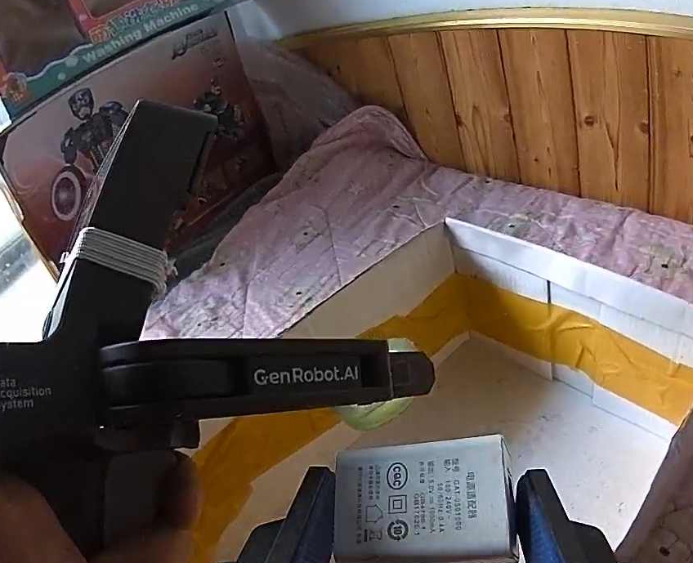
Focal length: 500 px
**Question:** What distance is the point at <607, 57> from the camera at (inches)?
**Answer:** From where the picture was taken, the point at <607, 57> is about 17.5in away.

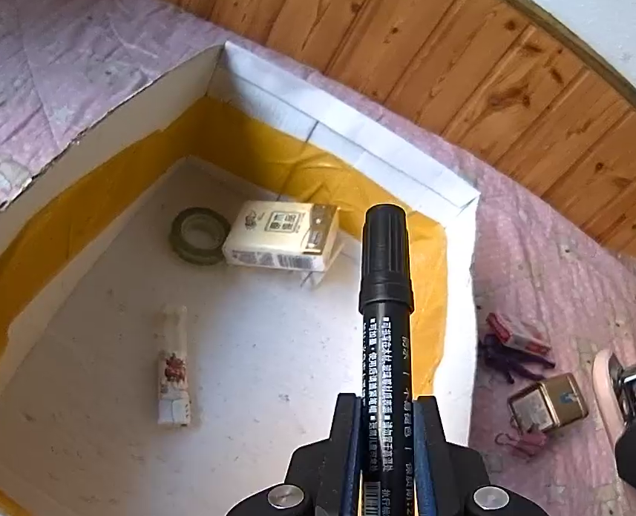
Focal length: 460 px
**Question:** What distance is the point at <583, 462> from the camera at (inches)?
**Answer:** From where the picture was taken, the point at <583, 462> is about 14.1in away.

